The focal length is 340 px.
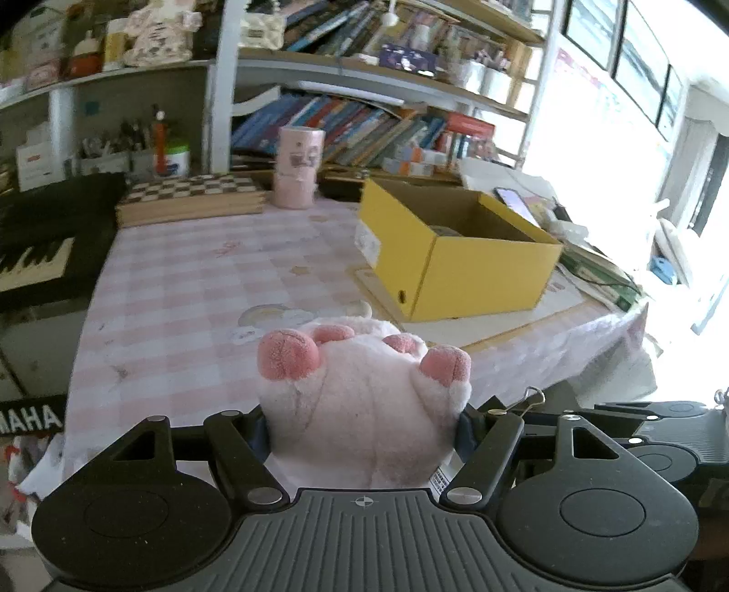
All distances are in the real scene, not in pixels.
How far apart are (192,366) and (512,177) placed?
938mm

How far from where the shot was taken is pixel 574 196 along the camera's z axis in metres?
1.662

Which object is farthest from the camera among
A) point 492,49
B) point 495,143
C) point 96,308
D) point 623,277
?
point 495,143

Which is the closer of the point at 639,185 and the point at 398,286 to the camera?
the point at 398,286

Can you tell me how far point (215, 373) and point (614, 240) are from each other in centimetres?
253.4

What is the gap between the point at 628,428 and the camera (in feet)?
0.476

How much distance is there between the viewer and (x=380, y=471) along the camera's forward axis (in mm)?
106

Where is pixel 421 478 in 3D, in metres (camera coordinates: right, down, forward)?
(0.019, 0.057, 0.108)

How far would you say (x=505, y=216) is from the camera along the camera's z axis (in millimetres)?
542

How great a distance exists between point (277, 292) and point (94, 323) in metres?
0.239

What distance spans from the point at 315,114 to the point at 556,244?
0.649m

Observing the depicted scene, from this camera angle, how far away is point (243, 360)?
0.320m

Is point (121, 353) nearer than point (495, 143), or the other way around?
point (121, 353)

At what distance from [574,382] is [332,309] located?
96.8cm

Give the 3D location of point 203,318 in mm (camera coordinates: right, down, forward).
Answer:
(-185, 5, 355)

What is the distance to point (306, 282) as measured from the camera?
1.479ft

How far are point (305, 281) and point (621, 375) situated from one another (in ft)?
3.237

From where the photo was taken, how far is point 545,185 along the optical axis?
89.2 cm

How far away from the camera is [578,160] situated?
1.539 metres

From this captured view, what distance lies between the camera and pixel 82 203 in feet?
1.488

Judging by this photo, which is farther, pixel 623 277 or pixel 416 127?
pixel 416 127

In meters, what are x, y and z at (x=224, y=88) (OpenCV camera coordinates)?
(-0.291, -0.462, 0.541)

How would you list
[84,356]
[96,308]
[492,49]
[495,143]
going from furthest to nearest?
[495,143], [492,49], [96,308], [84,356]
